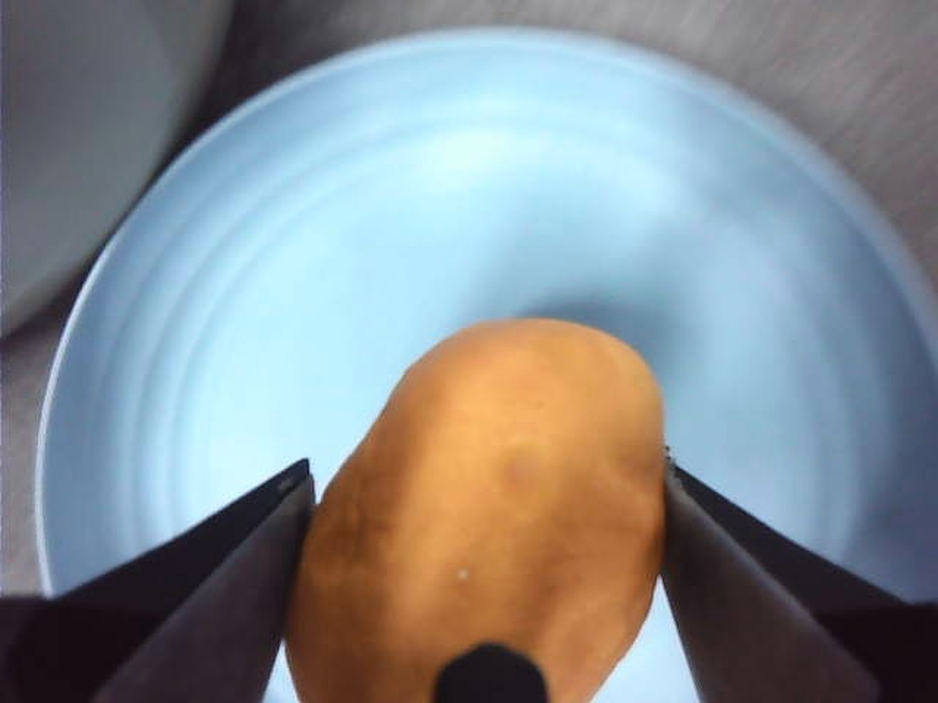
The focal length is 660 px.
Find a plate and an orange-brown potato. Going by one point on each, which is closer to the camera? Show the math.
Plate: at (431, 183), depth ~ 17.0 cm
Orange-brown potato: at (493, 513), depth ~ 9.1 cm
Depths: 9.1 < 17.0
Answer: orange-brown potato
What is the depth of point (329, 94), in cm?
15.8
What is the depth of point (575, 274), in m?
0.17
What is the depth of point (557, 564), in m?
0.09
